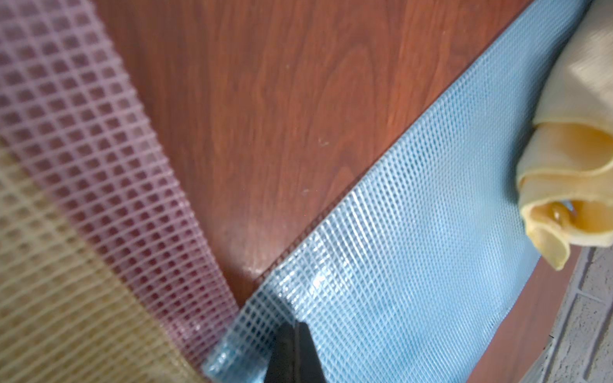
Between the surface at (488, 119) and the surface at (469, 275), the distance is 9.7cm.
Between the surface at (573, 305) and the surface at (509, 307), the distance is 45.4cm.
Between the surface at (355, 270) and the surface at (369, 69), the distance is 7.3cm.
Of the surface at (368, 208) and the surface at (488, 119), the more distant from the viewpoint is the surface at (488, 119).
